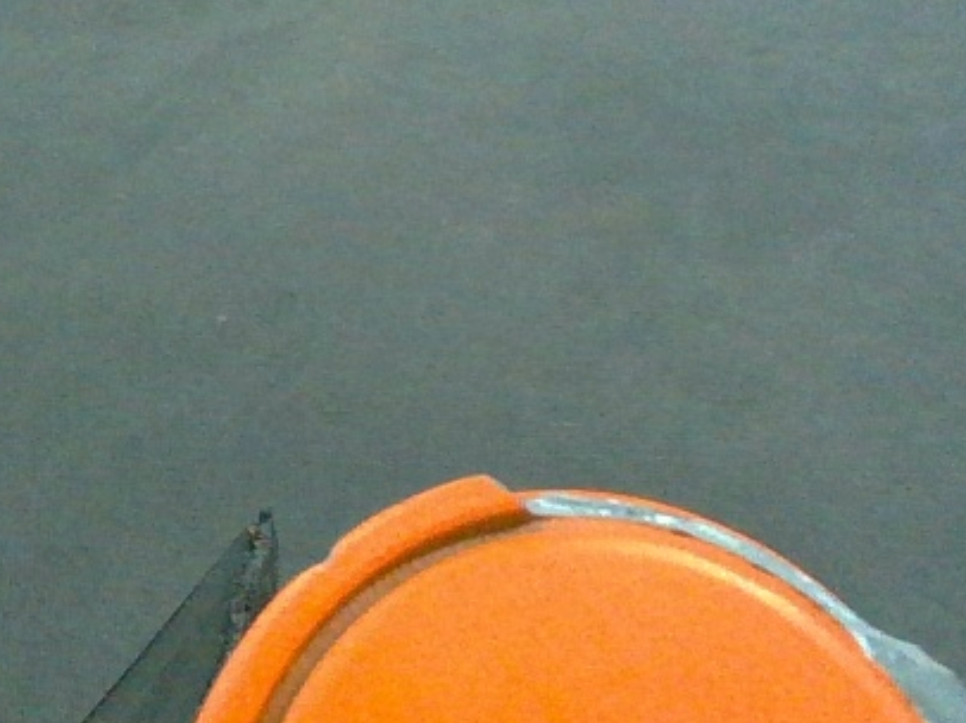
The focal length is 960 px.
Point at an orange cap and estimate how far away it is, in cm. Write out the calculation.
Position in the image: (517, 690)
Edge pixels: (217, 682), (957, 682)
Size in pixels = 957 - 217 = 740 px
Actual size: about 5.3 cm
Distance from the camera = focal length * actual size / size in pixels = 960 * 5.3 / 740 = 6.9 cm
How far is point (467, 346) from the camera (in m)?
0.395
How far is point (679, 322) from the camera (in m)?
0.404
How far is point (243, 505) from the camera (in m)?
0.334
